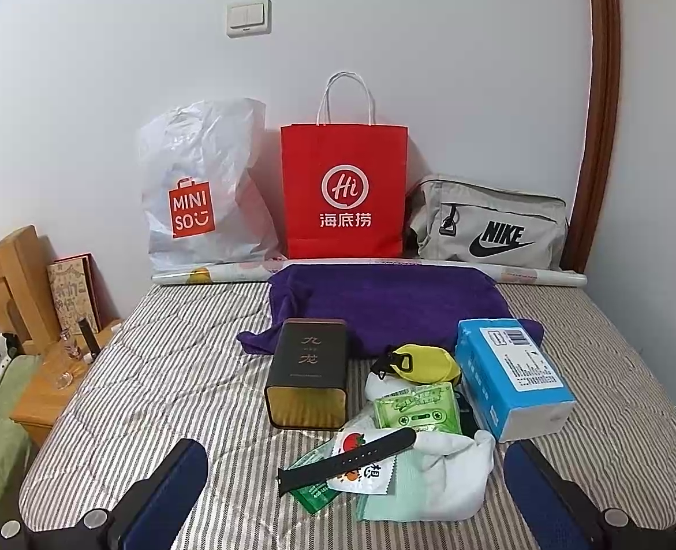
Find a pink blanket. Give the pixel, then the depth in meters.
This image doesn't seem to have a pink blanket in it.

Depth of pixel (x=245, y=303) from the viewer? A rough figure will do. Tell me briefly.
Roughly 0.58 m from the viewpoint.

How far is the red paper bag from me, looking through this camera? A rough figure will do. Tell me briefly.
Looks like 0.64 m.

Point to a green packet, then give the depth in meters.
(x=418, y=408), 0.30 m

Where in the image can you see the grey Nike bag?
(x=490, y=229)

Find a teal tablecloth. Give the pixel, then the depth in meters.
This image doesn't seem to have a teal tablecloth in it.

Measure how far the striped mattress seen at (x=149, y=402) and pixel (x=393, y=408) are from each other. A rough figure will do. Tell me briefly.
Best guess: 0.29 m.

depth from camera for pixel (x=262, y=542)
A rough figure will do. Answer in a sentence.
Its depth is about 0.23 m.

